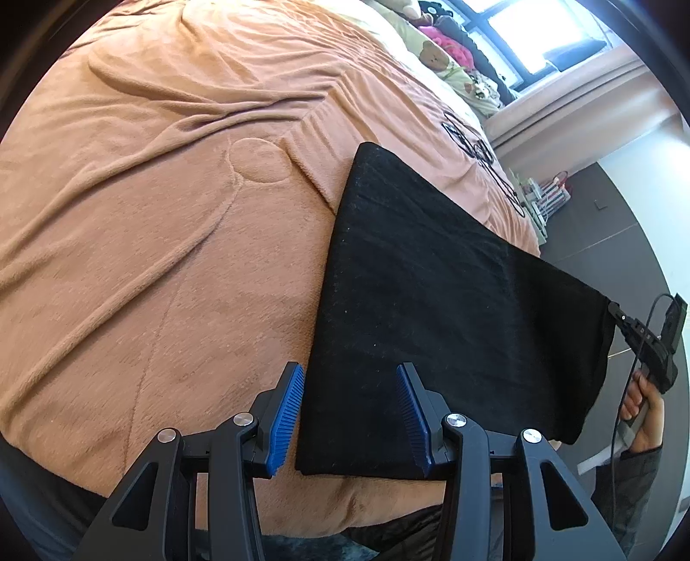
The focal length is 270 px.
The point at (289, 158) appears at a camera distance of 7.8 inches.
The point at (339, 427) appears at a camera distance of 4.9 inches.
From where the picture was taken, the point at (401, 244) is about 8.1 inches away.
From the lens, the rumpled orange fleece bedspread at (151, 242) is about 4.4 inches away.
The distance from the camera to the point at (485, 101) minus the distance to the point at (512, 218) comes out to 23.6 inches.
